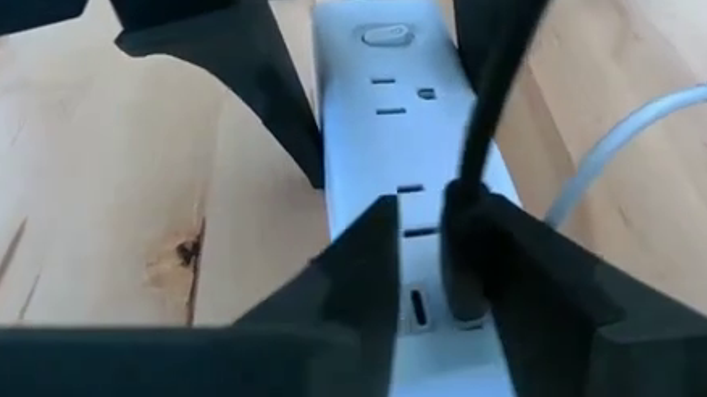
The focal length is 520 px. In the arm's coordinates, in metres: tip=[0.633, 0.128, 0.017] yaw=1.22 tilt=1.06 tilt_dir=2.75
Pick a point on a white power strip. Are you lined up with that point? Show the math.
White power strip: pixel (394, 92)
Going straight down, the gripper lands at: (444, 216)
Gap right in the picture ≈ -0.009 m
Gap up in the picture ≈ 0.056 m
Picture right, in the arm's axes = (cos(yaw), sin(yaw)) = (cos(1.22), sin(1.22)) = (0.344, 0.939)
Picture up, in the arm's axes = (-sin(yaw), cos(yaw)) = (-0.939, 0.344)
Move = gap right × picture right + gap up × picture up = -0.009 × (0.344, 0.939) + 0.056 × (-0.939, 0.344) = (-0.056, 0.011) m
Goal = tip + move = (0.633, 0.128) + (-0.056, 0.011) = (0.577, 0.139) m
Length of the move = √((-0.056)² + 0.011²) = 0.057 m
Lined up (within 0.02 m)? 0.057 ≥ 0.02, so no
